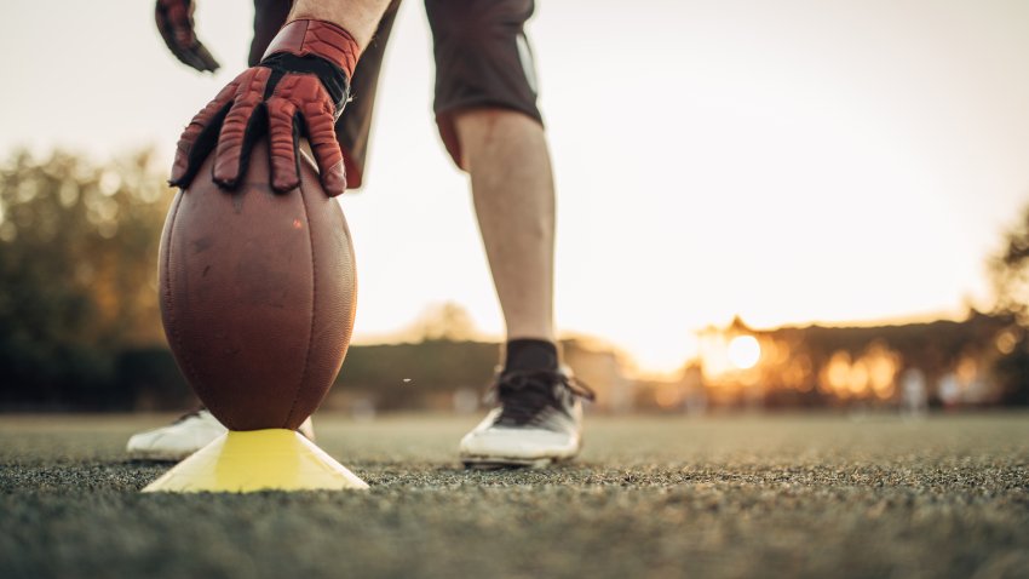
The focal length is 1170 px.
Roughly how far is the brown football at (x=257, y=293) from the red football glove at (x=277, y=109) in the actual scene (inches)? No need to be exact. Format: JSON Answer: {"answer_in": 7}
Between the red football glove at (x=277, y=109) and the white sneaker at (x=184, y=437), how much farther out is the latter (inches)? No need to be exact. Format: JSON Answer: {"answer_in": 16}
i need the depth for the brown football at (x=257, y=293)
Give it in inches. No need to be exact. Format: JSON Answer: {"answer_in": 41}
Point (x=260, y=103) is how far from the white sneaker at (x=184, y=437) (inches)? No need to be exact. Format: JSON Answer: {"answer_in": 22}
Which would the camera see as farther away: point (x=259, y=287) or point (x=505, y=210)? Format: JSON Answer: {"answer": "point (x=505, y=210)"}
